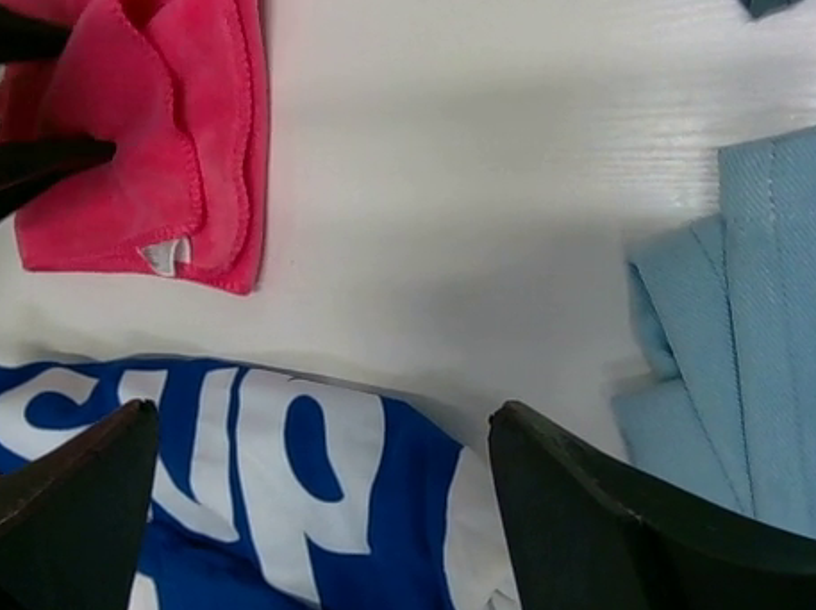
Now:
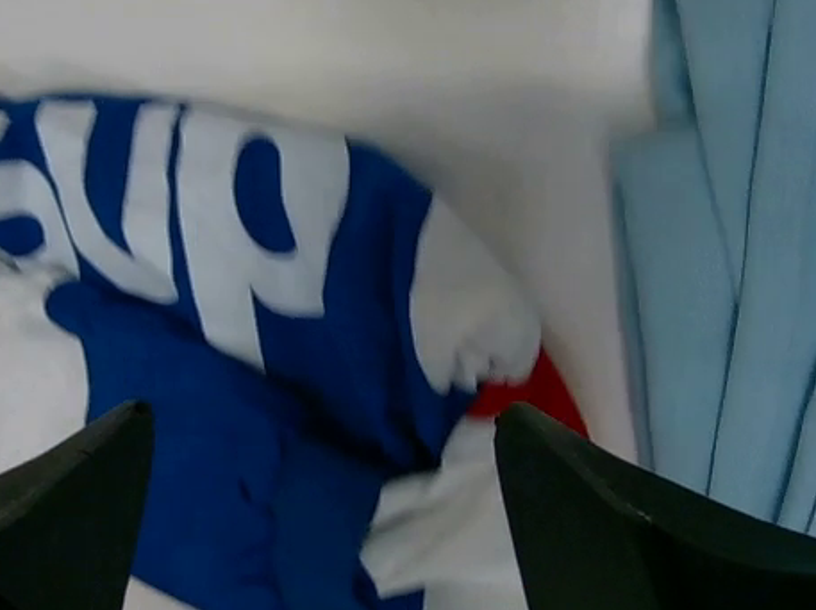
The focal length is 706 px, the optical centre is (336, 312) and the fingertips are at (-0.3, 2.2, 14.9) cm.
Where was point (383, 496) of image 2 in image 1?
out of view
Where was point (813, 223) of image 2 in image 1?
[809, 464]
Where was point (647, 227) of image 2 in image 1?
[657, 470]
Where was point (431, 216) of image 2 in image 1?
[459, 469]
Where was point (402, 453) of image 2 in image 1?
out of view
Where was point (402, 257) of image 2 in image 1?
[435, 507]
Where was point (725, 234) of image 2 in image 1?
[729, 475]
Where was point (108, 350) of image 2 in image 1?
[178, 590]
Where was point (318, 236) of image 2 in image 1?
[360, 482]
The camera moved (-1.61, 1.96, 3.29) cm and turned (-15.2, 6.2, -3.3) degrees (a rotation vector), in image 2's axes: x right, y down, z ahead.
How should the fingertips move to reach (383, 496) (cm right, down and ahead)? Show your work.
Same point in image 1: out of view, so can't triangulate
Depth ≈ 25.3 cm
Right of the camera = (x - centre x) · depth / focal length = (383 - 336) · 25.3 / 706 = 1.7 cm
Down from the camera = (y - centre y) · depth / focal length = (496 - 312) · 25.3 / 706 = 6.6 cm
Offset = (right, down, depth) - fingertips = (1.7, 6.6, 25.3) - (-0.3, 2.2, 14.9) = (2.0, 4.4, 10.4) cm
Between the fingers? no
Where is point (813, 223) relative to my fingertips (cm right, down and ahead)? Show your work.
Same point in image 1: (809, 464)
Lens distortion: small
Corrected for the turn = (809, 464) rotated by (15.2, -6.2, 3.3) degrees = (692, 293)
Parallax in x = 692 - 813 = -121 px
Pixels from centre = 692 - 336 = 356 px
Depth = (focal length · move right - pixels from centre · move ahead) / parallax = (706 · (-1.61) - 356 · 3.29) / (-121) = (-1136.66 - 1171.24) / (-121) = -2307.9 / (-121) = 19.1 cm
Right of the camera ≈ 13.1 cm
Down from the camera ≈ -2.4 cm
Offset = (right, down, depth) - fingertips = (13.1, -2.4, 19.1) - (-0.3, 2.2, 14.9) = (13.4, -4.6, 4.2) cm
Between the fingers? no
